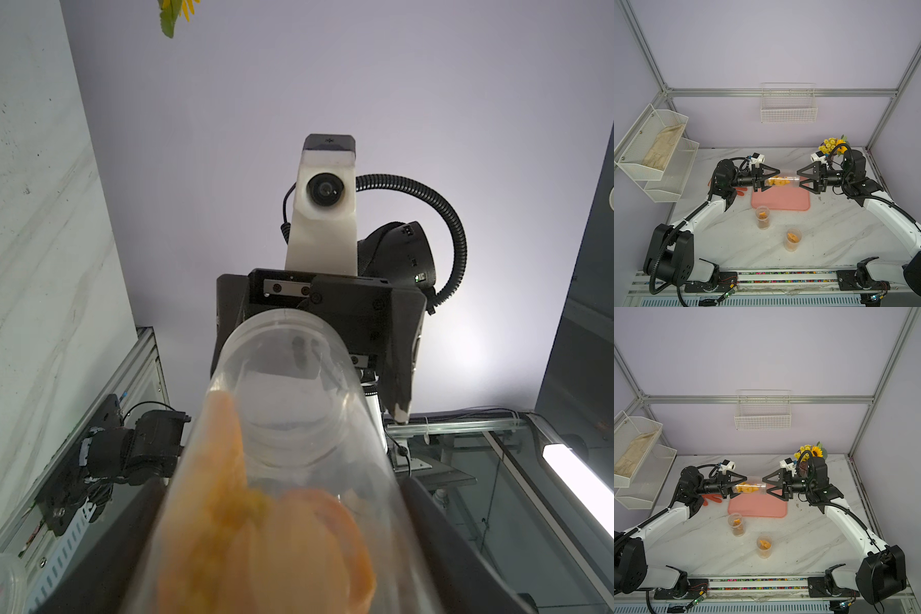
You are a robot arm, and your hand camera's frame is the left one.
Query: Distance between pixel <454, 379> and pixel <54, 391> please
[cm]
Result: 82.9 cm
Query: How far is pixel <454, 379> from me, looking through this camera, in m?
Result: 0.882 m
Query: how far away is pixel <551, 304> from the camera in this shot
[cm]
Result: 81.3 cm
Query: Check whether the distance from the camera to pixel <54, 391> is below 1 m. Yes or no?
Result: yes
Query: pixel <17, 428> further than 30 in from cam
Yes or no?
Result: no
